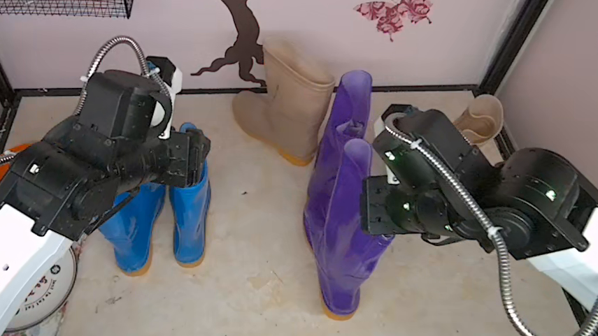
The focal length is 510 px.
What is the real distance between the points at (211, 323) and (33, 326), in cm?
29.9
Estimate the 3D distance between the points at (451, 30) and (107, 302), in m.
0.954
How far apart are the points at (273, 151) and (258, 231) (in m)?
0.197
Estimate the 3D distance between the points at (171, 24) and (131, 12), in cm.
24.5
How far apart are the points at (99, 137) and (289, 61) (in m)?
0.547
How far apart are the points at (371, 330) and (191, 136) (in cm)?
52.9
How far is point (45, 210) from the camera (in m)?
0.419
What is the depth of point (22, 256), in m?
0.410
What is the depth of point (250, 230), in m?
0.988
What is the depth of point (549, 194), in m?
0.399
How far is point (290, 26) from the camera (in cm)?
115.7
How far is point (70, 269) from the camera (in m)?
0.912
